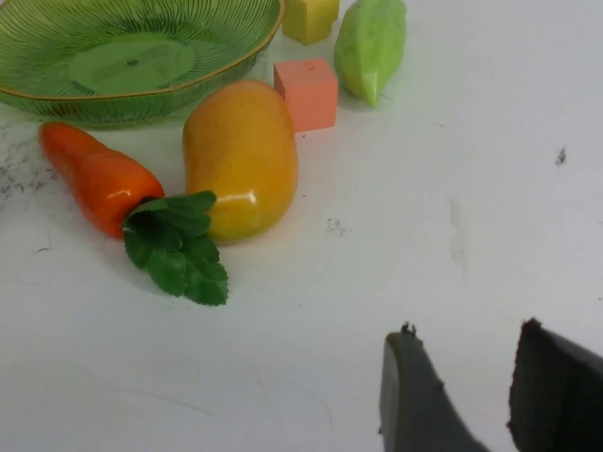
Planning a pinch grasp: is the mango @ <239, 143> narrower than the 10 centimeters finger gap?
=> Yes.
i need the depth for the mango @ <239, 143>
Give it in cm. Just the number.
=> 29.4
